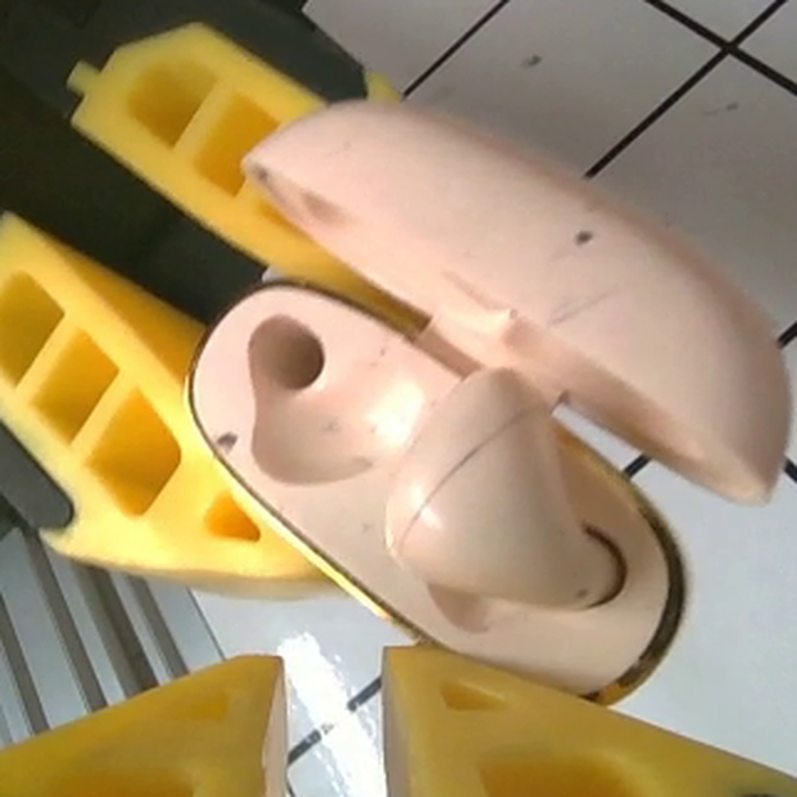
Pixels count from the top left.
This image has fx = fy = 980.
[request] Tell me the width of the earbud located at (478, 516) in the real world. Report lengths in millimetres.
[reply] It's about 16 millimetres across.
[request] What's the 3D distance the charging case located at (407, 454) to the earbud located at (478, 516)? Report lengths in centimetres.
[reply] About 1 centimetre apart.
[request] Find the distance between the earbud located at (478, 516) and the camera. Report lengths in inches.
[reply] The camera is 3 inches from the earbud located at (478, 516).
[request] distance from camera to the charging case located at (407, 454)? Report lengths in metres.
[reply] It's about 0.09 metres away.
